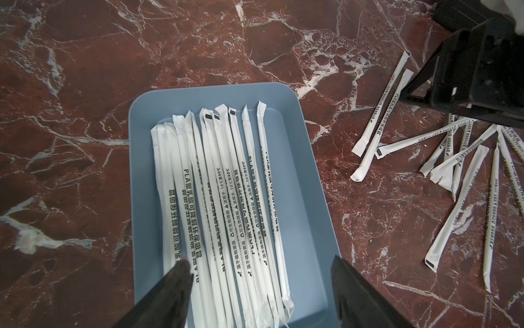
Query: how far till the fingertips are even with the grey-blue storage box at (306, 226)
(in inches) No need to be exact. Spell it out.
Result: four inches
Query: The grey-blue storage box is on the left or the right of the end effector?
Result: right
